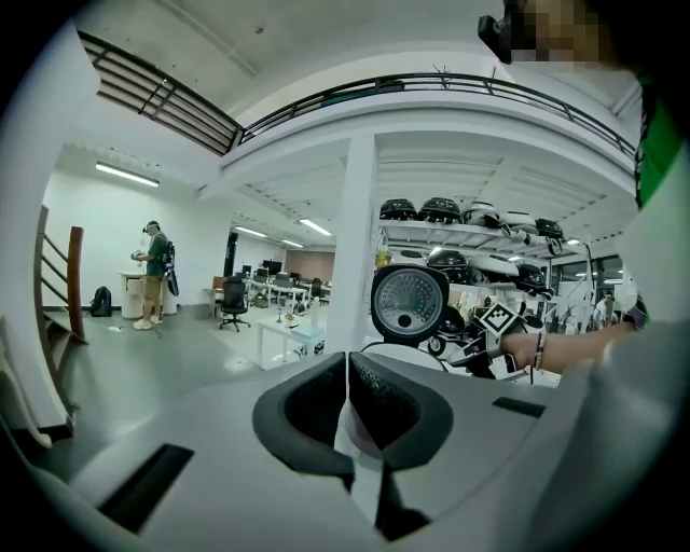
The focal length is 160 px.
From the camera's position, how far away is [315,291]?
193.45 inches

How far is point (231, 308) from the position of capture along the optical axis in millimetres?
3140

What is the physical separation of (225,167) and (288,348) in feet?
10.823

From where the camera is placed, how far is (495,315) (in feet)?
0.916

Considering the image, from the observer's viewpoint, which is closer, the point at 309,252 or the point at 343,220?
the point at 343,220

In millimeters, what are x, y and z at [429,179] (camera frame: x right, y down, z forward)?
(1206, -1386, 2008)

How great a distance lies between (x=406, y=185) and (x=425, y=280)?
2.399 metres

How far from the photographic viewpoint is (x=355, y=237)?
1.163 m

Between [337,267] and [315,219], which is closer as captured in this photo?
[337,267]

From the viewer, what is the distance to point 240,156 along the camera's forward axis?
5.933 feet

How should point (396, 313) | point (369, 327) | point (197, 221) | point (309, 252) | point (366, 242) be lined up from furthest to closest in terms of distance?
point (309, 252)
point (197, 221)
point (369, 327)
point (366, 242)
point (396, 313)

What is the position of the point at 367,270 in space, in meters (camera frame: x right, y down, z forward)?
(0.160, -0.041, 1.225)

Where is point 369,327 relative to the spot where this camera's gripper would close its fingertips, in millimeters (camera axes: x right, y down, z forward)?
(184, 372, 1188)

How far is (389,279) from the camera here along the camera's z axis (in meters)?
0.552

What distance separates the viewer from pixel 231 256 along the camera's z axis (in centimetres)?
465.8

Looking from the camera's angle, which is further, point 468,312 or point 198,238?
point 198,238

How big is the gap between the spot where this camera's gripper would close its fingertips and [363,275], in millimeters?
1091

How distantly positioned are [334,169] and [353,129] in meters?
0.967

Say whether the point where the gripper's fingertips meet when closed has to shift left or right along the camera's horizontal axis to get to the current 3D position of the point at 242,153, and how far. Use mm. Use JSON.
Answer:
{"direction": "left", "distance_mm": 1469}

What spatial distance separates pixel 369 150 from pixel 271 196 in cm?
282.2

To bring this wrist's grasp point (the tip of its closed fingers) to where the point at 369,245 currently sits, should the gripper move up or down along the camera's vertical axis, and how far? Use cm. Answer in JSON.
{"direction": "up", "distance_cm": 28.4}

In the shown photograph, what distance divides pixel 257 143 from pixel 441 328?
2.862 meters

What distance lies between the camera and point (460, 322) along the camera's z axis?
1110mm

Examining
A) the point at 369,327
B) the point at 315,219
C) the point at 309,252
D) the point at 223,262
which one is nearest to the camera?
the point at 369,327

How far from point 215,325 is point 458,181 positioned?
17.217 ft

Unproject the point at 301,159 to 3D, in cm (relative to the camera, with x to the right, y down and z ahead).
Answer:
(-51.1, -133.9, 161.0)

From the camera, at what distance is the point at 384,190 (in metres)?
2.562
